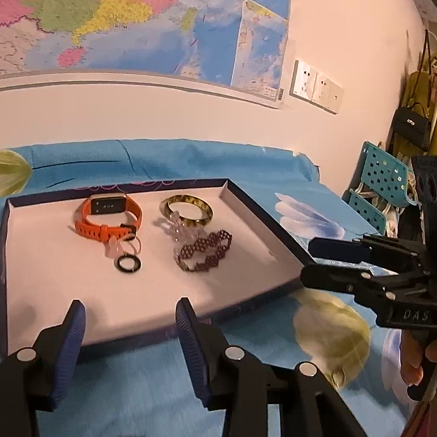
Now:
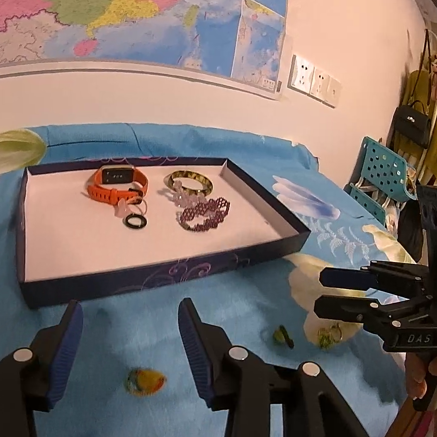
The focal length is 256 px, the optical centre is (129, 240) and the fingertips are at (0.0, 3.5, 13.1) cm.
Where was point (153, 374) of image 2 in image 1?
out of view
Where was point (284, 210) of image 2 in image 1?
[288, 239]
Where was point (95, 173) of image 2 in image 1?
[83, 204]
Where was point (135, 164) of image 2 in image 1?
[127, 191]
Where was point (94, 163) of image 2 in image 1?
[82, 192]
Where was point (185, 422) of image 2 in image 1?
out of view
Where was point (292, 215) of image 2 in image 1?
[297, 246]
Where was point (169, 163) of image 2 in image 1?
[165, 188]
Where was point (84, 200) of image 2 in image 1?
[72, 236]
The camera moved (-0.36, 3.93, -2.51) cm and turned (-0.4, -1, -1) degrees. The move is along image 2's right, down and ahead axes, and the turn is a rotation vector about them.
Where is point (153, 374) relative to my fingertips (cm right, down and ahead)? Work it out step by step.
In image 1: out of view, so can't triangulate
Depth ≈ 14.4 cm
Right of the camera ≈ 1.5 cm
Down from the camera ≈ 8.3 cm
Offset = (right, down, depth) - fingertips = (1.5, 8.3, 14.4) - (0.0, 3.5, 13.1) = (1.5, 4.8, 1.3) cm
Between the fingers? no
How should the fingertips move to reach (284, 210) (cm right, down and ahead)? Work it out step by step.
In image 1: (288, 239)
Lens distortion: too large to triangulate
Depth ≈ 27.5 cm
Right of the camera ≈ 19.3 cm
Down from the camera ≈ -3.9 cm
Offset = (right, down, depth) - fingertips = (19.3, -3.9, 27.5) - (0.0, 3.5, 13.1) = (19.3, -7.4, 14.4) cm
Between the fingers? no
